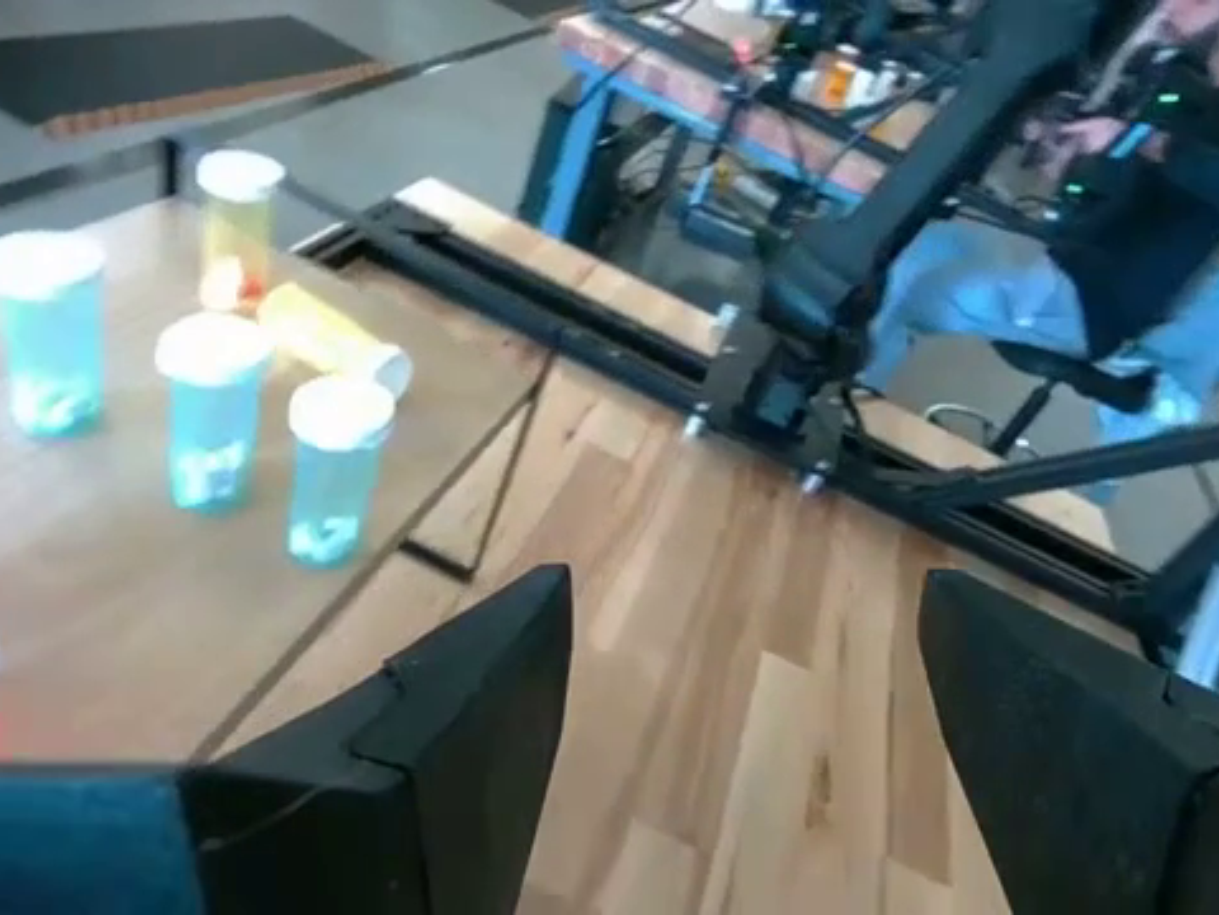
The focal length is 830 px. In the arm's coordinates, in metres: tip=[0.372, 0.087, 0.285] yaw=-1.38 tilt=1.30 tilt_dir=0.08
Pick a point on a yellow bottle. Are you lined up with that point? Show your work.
Yellow bottle: pixel (318, 334)
Spot straight below the gripper: below the picture
Gap right in the picture ≈ -0.127 m
Gap up in the picture ≈ 0.234 m
Picture right, in the arm's axes = (cos(yaw), sin(yaw)) = (cos(-1.38), sin(-1.38)) = (0.190, -0.982)
Picture up, in the arm's axes = (-sin(yaw), cos(yaw)) = (0.982, 0.190)
Move = gap right × picture right + gap up × picture up = -0.127 × (0.190, -0.982) + 0.234 × (0.982, 0.190) = (0.206, 0.169) m
Goal = tip + move = (0.372, 0.087) + (0.206, 0.169) = (0.578, 0.256) m
Distance to move = √(0.206² + 0.169²) = 0.266 m
Lined up (within 0.02 m)? 0.266 ≥ 0.02, so no
